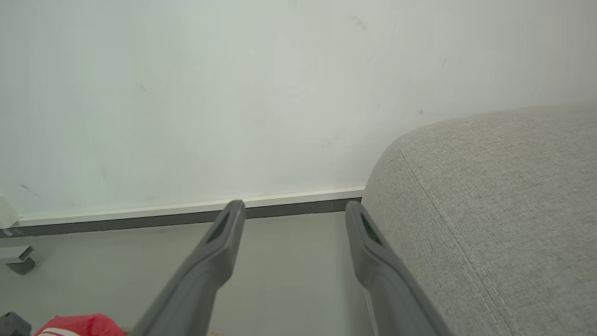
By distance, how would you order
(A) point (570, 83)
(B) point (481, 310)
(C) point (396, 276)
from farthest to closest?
(A) point (570, 83), (B) point (481, 310), (C) point (396, 276)

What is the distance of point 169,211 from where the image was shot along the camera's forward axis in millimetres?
690

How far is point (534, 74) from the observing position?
494 millimetres

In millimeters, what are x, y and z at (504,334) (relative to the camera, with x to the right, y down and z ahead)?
(110, 88, 123)

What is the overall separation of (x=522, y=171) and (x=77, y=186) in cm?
90.1

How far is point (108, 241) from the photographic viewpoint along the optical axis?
704mm

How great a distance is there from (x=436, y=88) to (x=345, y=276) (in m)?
0.420

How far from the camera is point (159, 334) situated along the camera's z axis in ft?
0.175

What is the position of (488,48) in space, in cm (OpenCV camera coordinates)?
(34.8, -21.9, 47.6)

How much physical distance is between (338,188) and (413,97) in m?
0.265

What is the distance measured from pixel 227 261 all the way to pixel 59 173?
32.29 inches

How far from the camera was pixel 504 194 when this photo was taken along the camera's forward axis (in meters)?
0.182

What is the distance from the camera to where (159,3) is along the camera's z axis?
45.6 cm

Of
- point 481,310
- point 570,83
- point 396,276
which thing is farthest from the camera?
point 570,83

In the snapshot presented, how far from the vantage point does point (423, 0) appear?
44.4 cm

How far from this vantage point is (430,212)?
0.691ft

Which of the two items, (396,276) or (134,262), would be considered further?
(134,262)

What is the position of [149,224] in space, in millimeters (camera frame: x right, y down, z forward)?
(-435, 165, 727)

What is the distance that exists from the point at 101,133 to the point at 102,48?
0.193 metres

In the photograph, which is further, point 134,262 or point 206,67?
point 134,262

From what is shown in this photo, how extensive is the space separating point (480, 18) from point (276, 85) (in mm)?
378

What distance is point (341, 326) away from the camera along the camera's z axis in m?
0.432

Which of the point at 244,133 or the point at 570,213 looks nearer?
the point at 570,213
